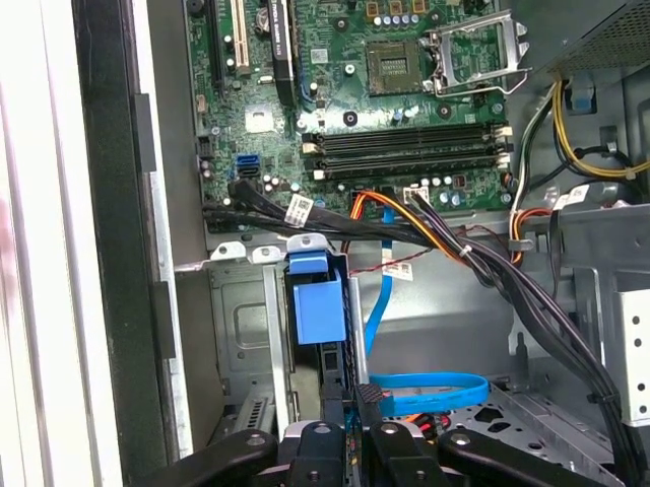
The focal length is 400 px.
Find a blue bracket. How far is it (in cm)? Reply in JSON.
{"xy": [319, 303], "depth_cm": 17.6}
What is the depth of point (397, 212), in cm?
27.5
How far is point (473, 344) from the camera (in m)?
0.337
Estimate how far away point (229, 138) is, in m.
0.312
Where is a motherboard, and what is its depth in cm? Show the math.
Location: (319, 106)
Endpoints: (195, 107), (504, 107)
Apparent size = 504 - 195 = 309 px
True size ≈ 24.2 cm
Distance from the camera = focal length × true size / apparent size = 400 × 24.2 / 309 = 31.3 cm
